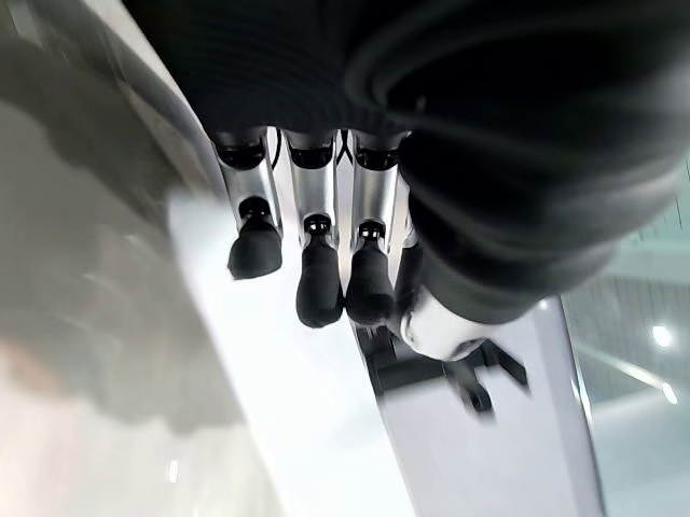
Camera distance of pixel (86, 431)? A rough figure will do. roughly 15 centimetres
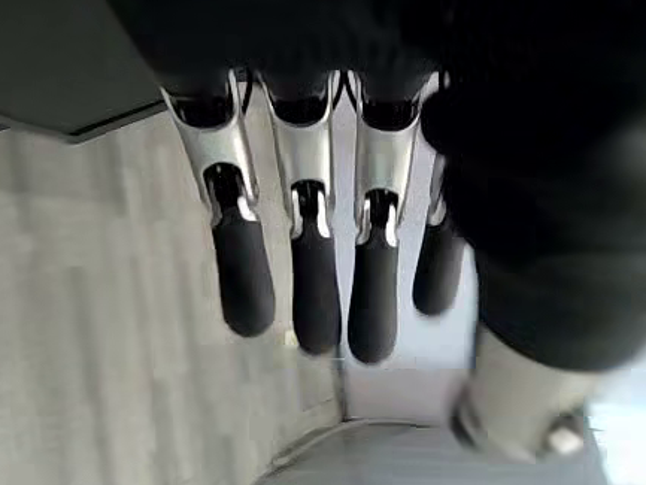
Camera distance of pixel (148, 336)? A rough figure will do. roughly 92 centimetres
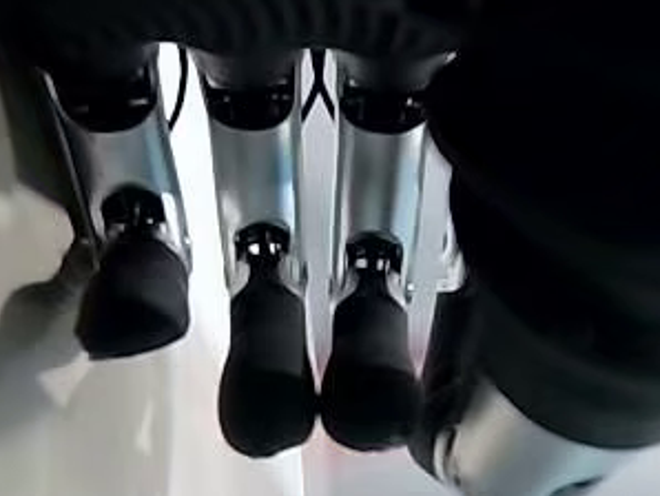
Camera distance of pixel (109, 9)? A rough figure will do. roughly 9 centimetres
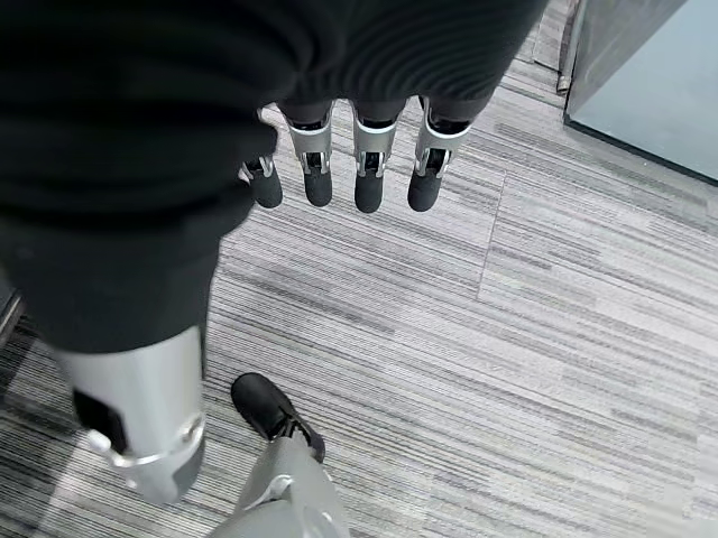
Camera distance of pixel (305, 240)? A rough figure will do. roughly 63 centimetres
